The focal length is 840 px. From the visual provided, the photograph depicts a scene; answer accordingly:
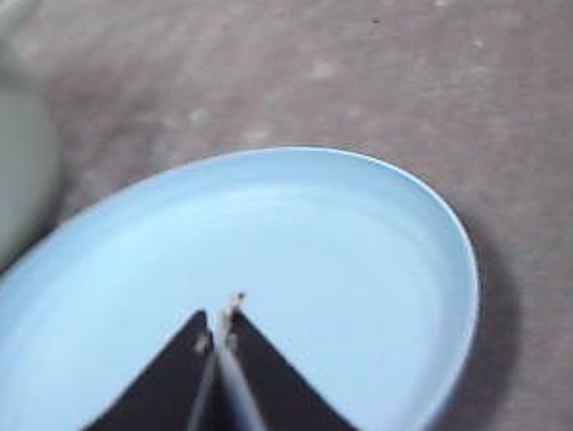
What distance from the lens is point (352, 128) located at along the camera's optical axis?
0.421 m

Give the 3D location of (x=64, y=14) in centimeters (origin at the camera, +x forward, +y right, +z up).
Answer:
(69.6, -18.7, 17.0)

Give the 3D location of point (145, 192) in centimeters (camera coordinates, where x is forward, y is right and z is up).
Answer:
(38.4, -6.5, 1.0)

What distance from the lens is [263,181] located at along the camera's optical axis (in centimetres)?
37.8

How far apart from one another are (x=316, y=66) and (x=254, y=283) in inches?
7.32

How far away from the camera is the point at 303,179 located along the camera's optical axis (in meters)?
0.370

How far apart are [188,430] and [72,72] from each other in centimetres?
52.9

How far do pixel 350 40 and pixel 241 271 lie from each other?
0.674ft

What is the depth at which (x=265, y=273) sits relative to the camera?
1.123 ft

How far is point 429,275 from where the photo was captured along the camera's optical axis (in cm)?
31.2

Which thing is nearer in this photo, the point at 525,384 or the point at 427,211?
the point at 525,384

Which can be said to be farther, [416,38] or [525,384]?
[416,38]

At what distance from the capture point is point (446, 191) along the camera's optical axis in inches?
14.17

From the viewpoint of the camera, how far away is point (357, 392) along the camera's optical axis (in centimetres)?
28.2

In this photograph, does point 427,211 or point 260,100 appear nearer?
point 427,211

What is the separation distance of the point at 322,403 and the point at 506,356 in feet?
0.642

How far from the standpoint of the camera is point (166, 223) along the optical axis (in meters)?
0.382
